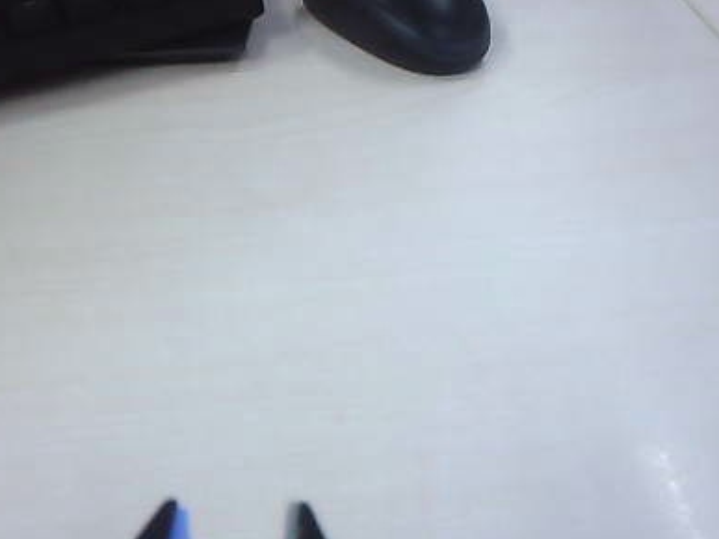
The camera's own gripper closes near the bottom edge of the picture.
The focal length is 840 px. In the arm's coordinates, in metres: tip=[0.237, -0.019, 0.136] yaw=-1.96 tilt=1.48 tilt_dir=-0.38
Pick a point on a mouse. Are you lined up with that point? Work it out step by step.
Mouse: pixel (400, 13)
Spot straight below the gripper: below the picture
Error right in the picture: about 0.039 m
Error up in the picture: about 0.309 m
Picture right, in the arm's axes = (cos(yaw), sin(yaw)) = (cos(-1.96), sin(-1.96)) = (-0.379, -0.925)
Picture up, in the arm's axes = (-sin(yaw), cos(yaw)) = (0.925, -0.379)
Move = error right * picture right + error up * picture up = 0.039 * (-0.379, -0.925) + 0.309 * (0.925, -0.379) = (0.271, -0.153) m
Goal = tip + move = (0.237, -0.019) + (0.271, -0.153) = (0.508, -0.172) m
Distance to move = sqrt(0.271^2 + (-0.153)^2) = 0.311 m
Lined up (within 0.02 m)? 0.311 >= 0.02, so no
